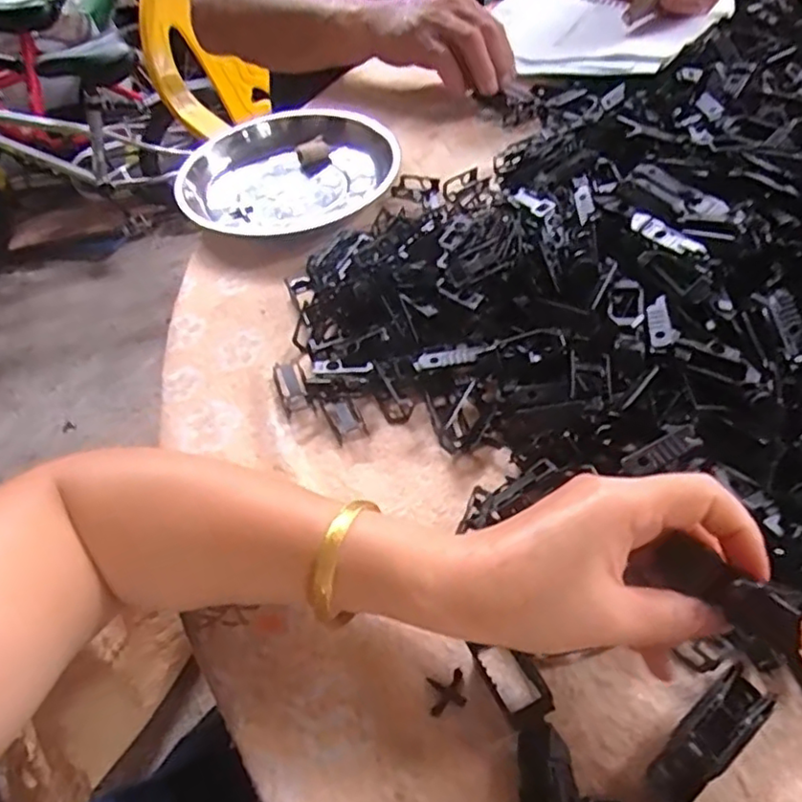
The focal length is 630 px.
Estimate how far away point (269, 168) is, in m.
0.525
